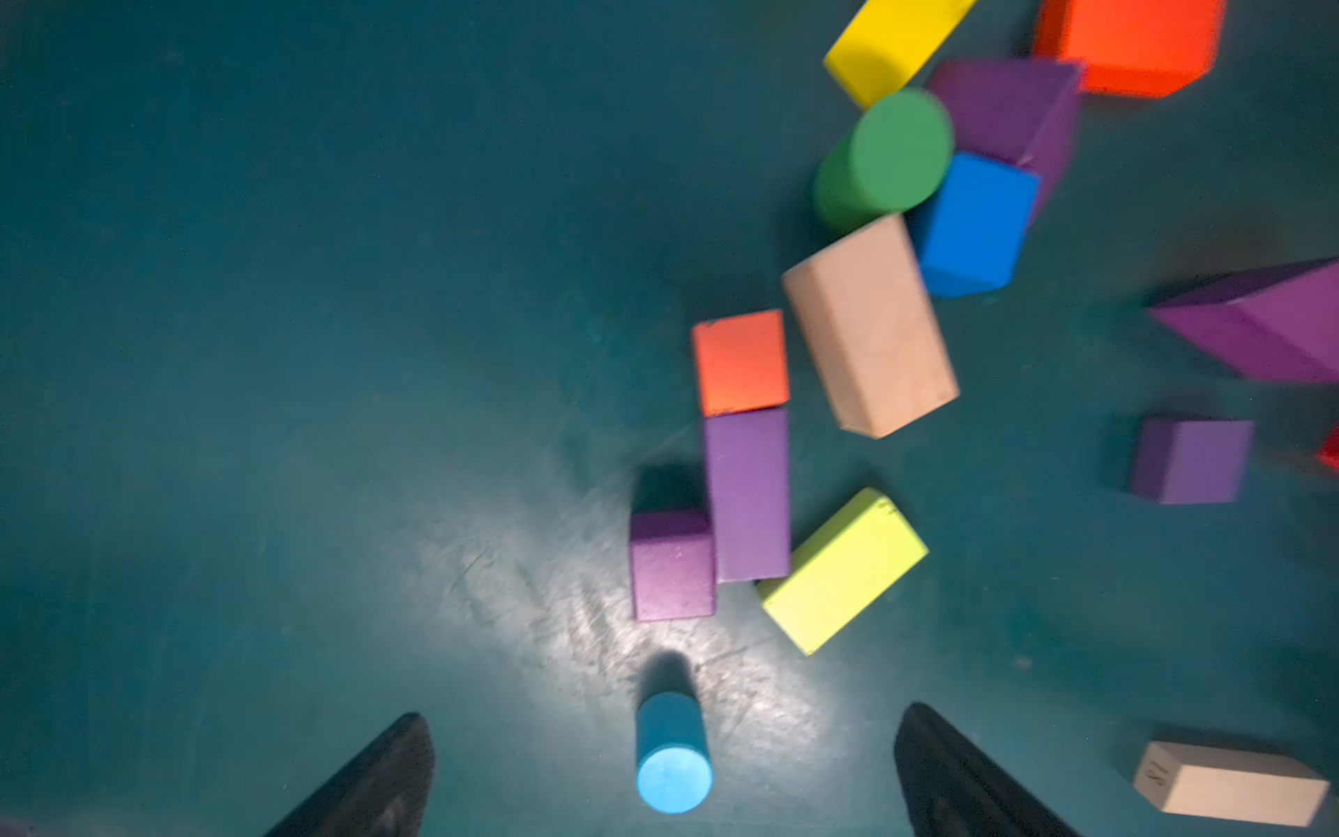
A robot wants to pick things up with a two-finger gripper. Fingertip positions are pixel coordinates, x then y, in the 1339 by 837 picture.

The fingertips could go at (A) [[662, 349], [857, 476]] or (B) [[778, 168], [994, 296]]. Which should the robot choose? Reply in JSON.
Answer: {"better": "B", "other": "slips"}

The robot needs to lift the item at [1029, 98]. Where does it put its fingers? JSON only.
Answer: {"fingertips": [[790, 146], [979, 313]]}

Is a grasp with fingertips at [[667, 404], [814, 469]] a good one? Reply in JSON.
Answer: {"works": true}

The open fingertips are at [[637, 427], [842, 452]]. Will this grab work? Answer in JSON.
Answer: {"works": false, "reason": "blocked"}

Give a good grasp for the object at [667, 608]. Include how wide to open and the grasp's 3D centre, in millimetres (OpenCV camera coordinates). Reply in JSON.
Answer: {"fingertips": [[672, 467], [815, 500]], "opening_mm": 57, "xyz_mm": [32, 11, 179]}

